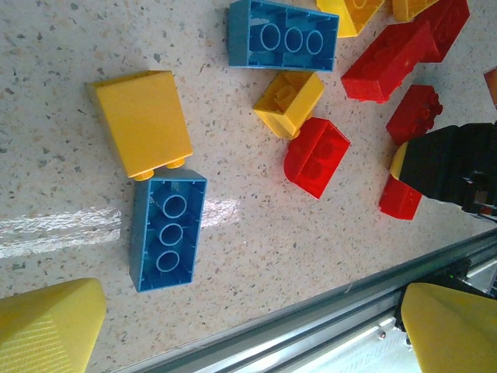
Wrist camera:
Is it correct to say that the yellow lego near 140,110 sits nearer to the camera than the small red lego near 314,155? Yes
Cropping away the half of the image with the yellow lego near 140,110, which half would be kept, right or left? Right
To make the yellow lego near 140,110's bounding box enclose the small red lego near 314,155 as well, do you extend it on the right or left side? Right
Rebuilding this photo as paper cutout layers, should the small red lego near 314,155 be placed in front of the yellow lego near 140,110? No
